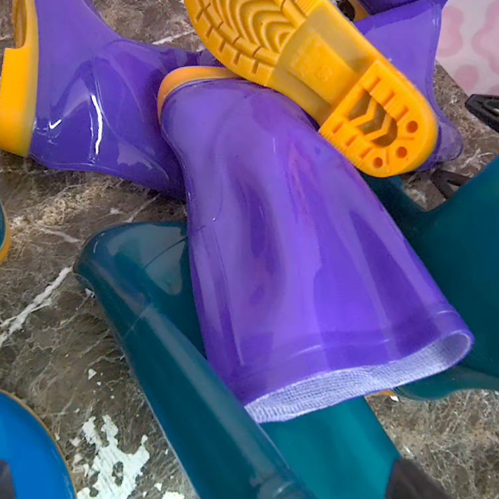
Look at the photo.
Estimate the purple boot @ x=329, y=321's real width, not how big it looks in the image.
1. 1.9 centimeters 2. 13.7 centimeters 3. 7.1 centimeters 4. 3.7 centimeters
2
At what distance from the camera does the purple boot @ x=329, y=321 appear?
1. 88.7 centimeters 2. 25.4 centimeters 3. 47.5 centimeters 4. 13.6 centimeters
2
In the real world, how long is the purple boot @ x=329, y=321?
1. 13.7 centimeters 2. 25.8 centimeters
2
